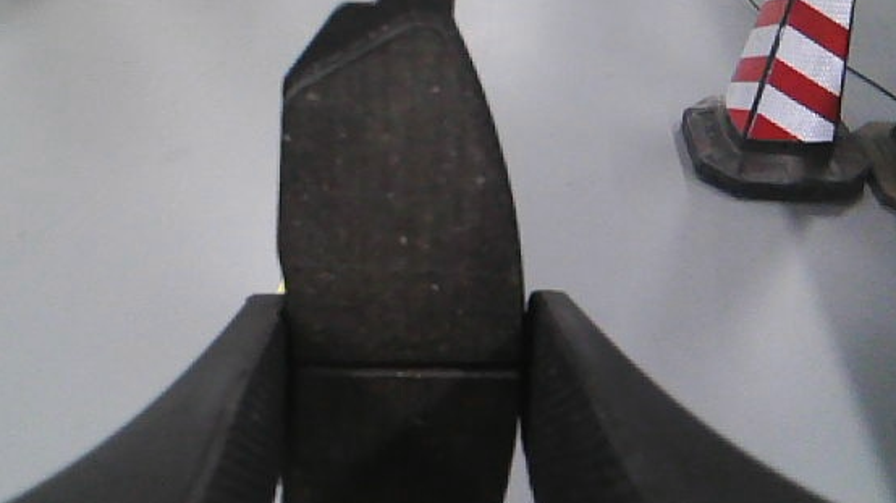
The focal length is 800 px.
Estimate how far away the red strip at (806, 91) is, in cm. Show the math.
Actual size ≈ 17.8 cm
Edges: (771, 70), (839, 112)
Size in pixels = √((839 − 771)² + (112 − 70)²) = 80 px
Depth = focal length × actual size / size in pixels = 800 × 17.8 / 80 = 178.0 cm
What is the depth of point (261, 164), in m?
1.939
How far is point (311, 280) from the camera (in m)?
0.146
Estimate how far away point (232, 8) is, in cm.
270.2
